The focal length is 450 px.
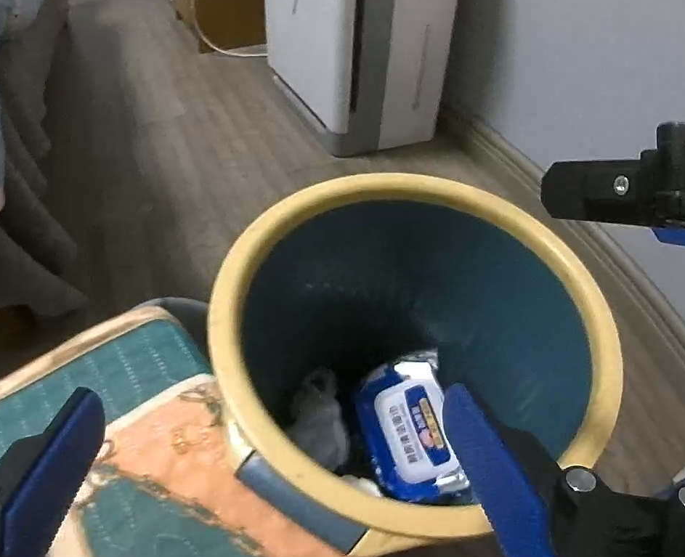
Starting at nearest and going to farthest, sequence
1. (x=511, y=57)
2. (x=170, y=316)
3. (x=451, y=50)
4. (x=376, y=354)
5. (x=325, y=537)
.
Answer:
(x=325, y=537) → (x=170, y=316) → (x=376, y=354) → (x=511, y=57) → (x=451, y=50)

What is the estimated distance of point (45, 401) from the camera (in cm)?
21.6

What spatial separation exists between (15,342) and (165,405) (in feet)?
1.385

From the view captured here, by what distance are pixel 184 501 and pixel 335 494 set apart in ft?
0.262

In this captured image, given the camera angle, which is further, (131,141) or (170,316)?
(131,141)

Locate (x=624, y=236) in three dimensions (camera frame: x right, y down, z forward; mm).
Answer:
(445, -61, 597)

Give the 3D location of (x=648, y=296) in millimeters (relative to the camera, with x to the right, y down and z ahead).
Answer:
(473, 30, 568)

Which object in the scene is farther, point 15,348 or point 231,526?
point 15,348

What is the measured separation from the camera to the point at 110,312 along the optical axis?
539mm

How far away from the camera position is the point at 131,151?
0.789m

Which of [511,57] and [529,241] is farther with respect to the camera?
[511,57]

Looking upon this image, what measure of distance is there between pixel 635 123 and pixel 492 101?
0.311 m

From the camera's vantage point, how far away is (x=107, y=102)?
36.55 inches

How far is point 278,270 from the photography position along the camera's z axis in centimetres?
30.4

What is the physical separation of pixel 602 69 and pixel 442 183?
0.436 metres

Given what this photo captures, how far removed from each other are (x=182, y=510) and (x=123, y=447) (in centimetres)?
4.9

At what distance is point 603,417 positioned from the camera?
21.7 cm

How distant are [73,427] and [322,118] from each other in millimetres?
793

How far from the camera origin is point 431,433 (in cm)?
39.3

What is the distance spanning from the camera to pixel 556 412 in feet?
0.931

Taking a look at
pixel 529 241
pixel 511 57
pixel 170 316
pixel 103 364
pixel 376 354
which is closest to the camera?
pixel 103 364

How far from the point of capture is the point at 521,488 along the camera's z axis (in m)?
0.075

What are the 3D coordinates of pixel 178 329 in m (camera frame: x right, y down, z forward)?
(-0.104, 0.033, 0.271)
